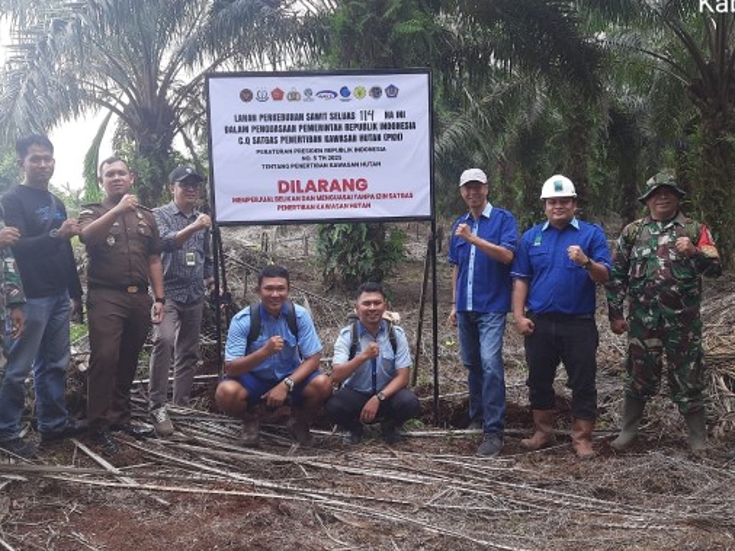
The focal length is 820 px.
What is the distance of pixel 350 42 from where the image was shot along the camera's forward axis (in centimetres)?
909

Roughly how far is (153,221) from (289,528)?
2.37m

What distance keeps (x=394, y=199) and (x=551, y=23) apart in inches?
200

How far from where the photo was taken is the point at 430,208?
5.78m

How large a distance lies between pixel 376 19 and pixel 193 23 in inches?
102

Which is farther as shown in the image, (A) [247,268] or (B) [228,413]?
(A) [247,268]

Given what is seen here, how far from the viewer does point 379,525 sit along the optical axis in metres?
4.06

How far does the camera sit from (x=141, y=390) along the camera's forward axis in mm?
6261

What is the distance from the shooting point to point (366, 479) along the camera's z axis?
4744 mm

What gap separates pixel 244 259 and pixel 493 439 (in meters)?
6.30

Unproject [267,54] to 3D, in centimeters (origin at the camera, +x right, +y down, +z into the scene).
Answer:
(-129, -287, 1068)

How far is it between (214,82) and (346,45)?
3.77 metres

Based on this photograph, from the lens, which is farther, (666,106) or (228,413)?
(666,106)

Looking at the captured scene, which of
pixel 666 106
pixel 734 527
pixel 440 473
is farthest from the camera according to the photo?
pixel 666 106

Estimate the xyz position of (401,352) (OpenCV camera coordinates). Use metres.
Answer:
(0.22, 0.50, 5.39)

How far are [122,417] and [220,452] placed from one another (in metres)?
0.76

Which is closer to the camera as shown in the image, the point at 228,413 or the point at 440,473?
the point at 440,473

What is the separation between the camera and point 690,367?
17.0 ft

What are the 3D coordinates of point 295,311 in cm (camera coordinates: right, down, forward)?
(-47, 24, 538)

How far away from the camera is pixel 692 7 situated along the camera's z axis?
30.4ft

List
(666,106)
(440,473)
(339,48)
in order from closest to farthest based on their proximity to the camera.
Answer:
(440,473)
(339,48)
(666,106)

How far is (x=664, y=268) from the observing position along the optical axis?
5.13 meters

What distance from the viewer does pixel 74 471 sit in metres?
4.66
